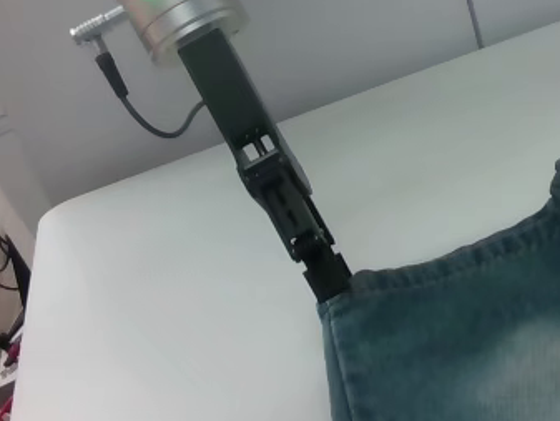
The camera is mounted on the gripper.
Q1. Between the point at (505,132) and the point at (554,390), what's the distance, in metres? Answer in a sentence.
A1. The point at (505,132) and the point at (554,390) sit about 0.279 metres from each other.

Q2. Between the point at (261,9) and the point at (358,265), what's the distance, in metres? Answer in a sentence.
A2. The point at (261,9) and the point at (358,265) sit about 0.297 metres from each other.

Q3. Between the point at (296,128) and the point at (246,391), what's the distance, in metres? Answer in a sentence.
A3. The point at (296,128) and the point at (246,391) sit about 0.343 metres from each other.

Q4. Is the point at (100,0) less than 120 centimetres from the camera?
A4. Yes.

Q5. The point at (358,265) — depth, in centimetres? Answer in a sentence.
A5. From the lens, the point at (358,265) is about 58.2 centimetres away.

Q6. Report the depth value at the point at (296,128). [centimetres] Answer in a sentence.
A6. The point at (296,128) lies at roughly 81.4 centimetres from the camera.

